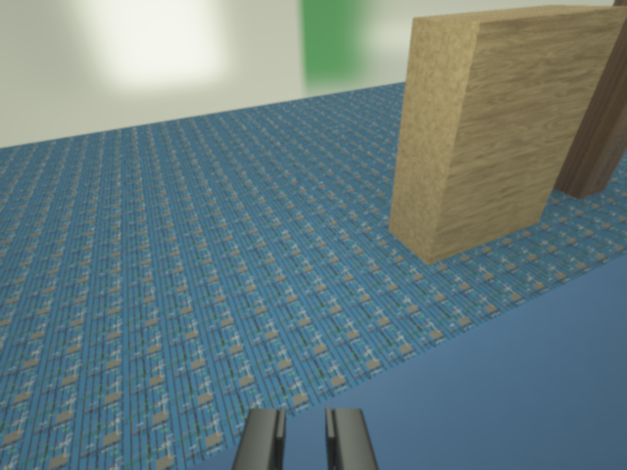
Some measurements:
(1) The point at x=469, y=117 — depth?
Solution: 138.6 centimeters
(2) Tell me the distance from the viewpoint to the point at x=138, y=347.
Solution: 148.7 centimeters
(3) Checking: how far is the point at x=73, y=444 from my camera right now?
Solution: 117.4 centimeters
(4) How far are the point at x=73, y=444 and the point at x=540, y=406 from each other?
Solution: 144.5 centimeters
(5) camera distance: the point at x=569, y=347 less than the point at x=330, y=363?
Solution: Yep
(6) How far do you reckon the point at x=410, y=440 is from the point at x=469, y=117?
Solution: 134.2 centimeters
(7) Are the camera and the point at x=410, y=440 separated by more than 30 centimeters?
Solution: Yep
